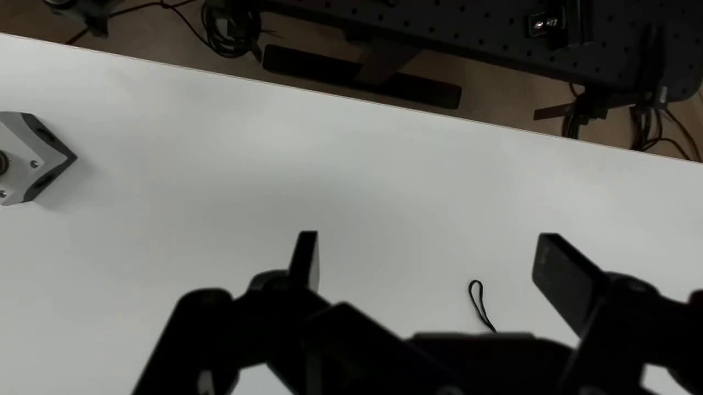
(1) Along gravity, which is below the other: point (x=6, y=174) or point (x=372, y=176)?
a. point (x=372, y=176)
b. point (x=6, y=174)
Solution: a
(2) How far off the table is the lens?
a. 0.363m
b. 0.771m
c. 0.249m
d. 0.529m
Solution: d
